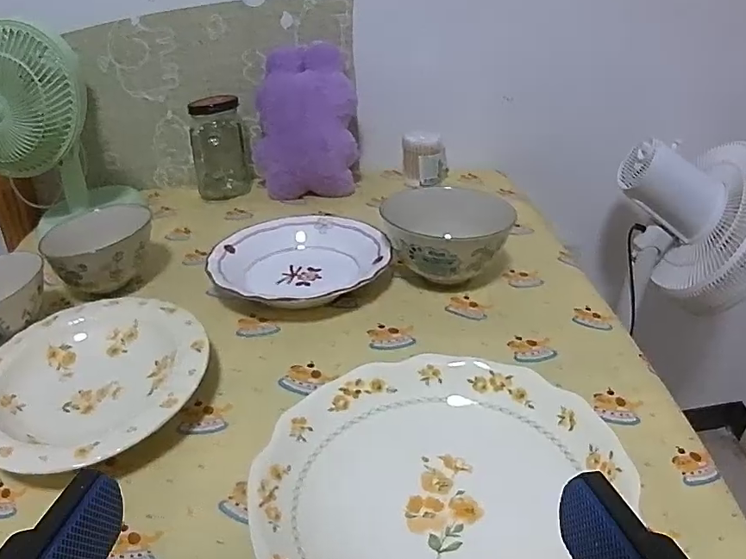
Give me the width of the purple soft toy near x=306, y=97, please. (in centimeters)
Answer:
That'd be about 12.7 cm.
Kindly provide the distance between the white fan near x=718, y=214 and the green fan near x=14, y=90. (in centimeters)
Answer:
My estimate is 94.3 cm.
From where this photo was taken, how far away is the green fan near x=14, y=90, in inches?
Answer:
The green fan near x=14, y=90 sits about 19.4 in away.
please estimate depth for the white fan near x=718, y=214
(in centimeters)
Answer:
It's roughly 61.3 cm from the lens.
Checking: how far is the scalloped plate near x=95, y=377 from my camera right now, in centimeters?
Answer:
About 40.3 cm from the camera.
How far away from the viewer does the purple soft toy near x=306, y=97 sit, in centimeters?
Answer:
I'd estimate 65.3 cm.
